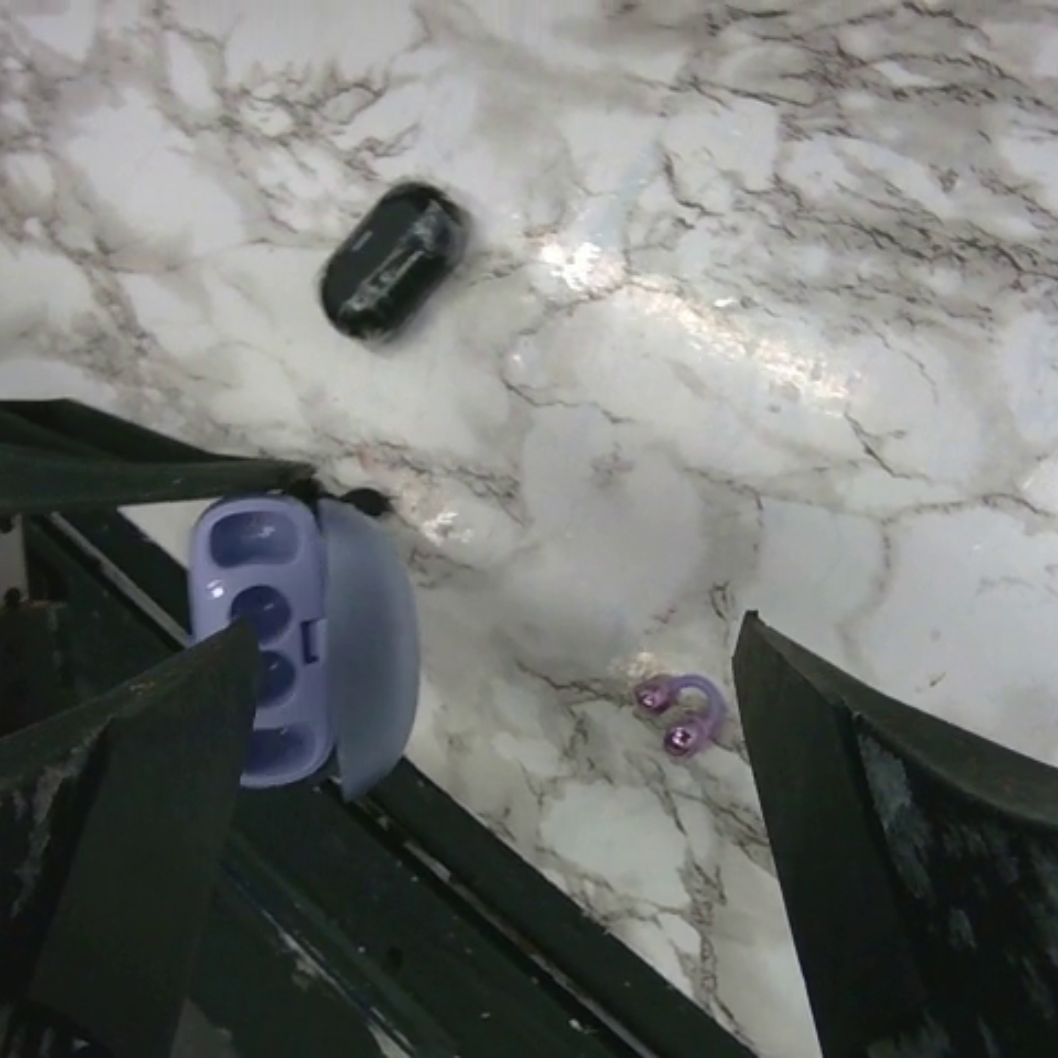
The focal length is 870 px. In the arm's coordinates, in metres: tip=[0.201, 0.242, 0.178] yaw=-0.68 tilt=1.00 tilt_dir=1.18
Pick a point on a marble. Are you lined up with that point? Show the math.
Marble: pixel (827, 329)
Spot straight below the gripper: (705, 617)
Gap right in the picture: about 0.044 m
Gap up in the picture: about 0.093 m
Picture right, in the arm's axes = (cos(yaw), sin(yaw)) = (cos(-0.68), sin(-0.68)) = (0.778, -0.629)
Picture up, in the arm's axes = (-sin(yaw), cos(yaw)) = (0.629, 0.778)
Move = gap right * picture right + gap up * picture up = 0.044 * (0.778, -0.629) + 0.093 * (0.629, 0.778) = (0.093, 0.045) m
Target = tip + move = (0.201, 0.242) + (0.093, 0.045) = (0.294, 0.287) m
Length of the move = sqrt(0.093^2 + 0.045^2) = 0.103 m
Lined up (within 0.02 m)? 0.103 >= 0.02, so no
